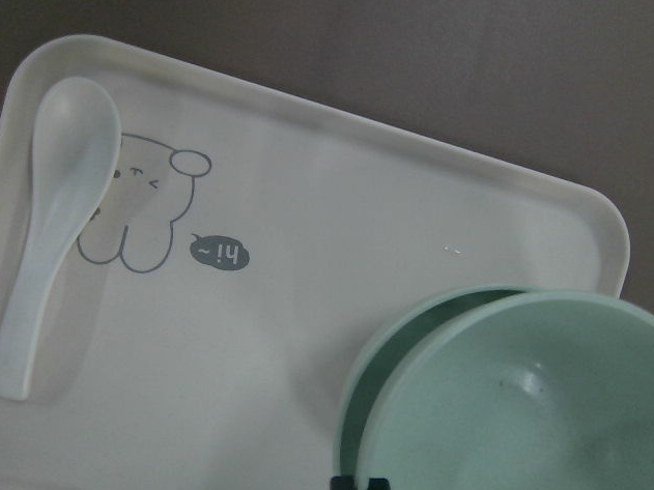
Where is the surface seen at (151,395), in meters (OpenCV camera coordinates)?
(-0.084, 0.072, 0.232)

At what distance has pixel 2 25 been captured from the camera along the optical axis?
8.39 inches

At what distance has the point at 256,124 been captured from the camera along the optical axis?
0.755 ft

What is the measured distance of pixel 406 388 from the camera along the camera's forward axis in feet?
0.603

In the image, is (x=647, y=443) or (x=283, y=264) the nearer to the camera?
(x=647, y=443)

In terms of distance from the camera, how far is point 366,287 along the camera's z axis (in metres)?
0.243

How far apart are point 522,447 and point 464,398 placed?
0.033 meters

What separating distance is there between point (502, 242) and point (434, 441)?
0.360ft

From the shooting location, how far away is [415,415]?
189mm

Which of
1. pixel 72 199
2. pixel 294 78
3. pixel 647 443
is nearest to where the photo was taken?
pixel 647 443

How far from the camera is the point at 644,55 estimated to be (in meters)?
0.258

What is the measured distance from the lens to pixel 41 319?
209mm

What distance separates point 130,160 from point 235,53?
0.071 m

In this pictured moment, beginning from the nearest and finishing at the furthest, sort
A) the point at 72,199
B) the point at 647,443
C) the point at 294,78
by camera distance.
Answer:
1. the point at 647,443
2. the point at 72,199
3. the point at 294,78

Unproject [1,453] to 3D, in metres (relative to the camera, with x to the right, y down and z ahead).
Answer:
(-0.152, 0.098, 0.223)

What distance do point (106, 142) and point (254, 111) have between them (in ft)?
0.220

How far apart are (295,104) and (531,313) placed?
0.139 metres

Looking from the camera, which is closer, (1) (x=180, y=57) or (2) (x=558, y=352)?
(2) (x=558, y=352)

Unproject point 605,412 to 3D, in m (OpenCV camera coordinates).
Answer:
(0.112, 0.067, 0.192)

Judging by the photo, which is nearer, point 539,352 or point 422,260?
point 539,352

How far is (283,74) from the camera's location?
0.232m

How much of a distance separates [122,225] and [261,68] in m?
0.099

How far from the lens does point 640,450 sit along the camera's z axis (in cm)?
18.7
